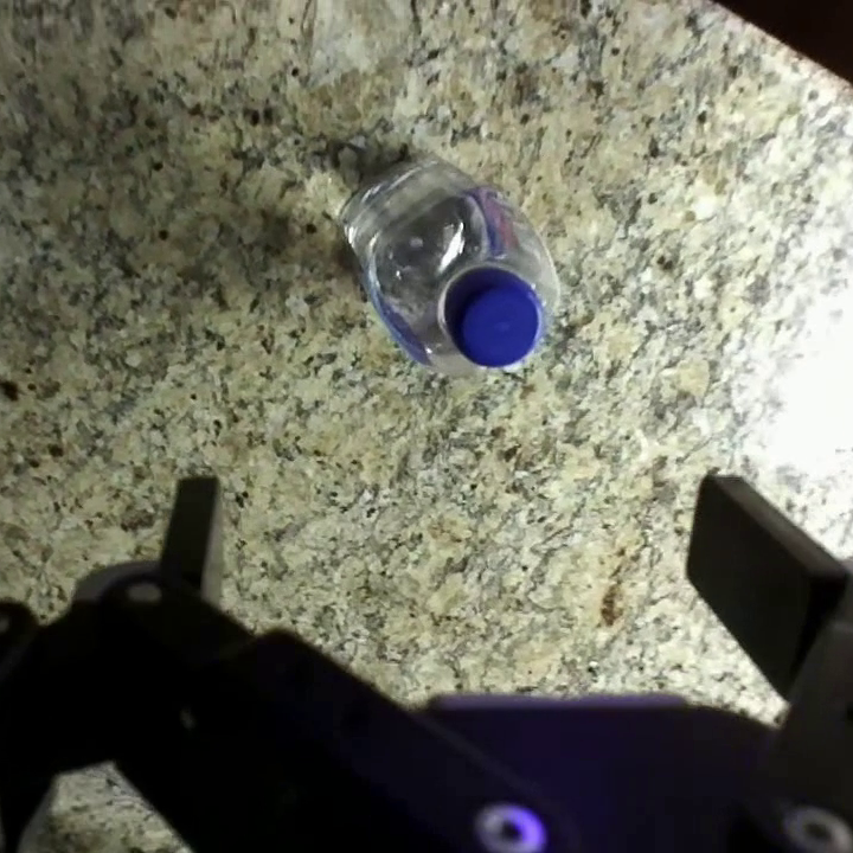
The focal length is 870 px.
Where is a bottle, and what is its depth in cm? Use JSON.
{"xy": [455, 264], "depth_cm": 31.0}
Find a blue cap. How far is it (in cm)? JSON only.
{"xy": [492, 303], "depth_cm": 27.7}
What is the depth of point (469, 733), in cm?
9.2
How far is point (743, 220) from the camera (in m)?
0.45
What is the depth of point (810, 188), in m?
0.45
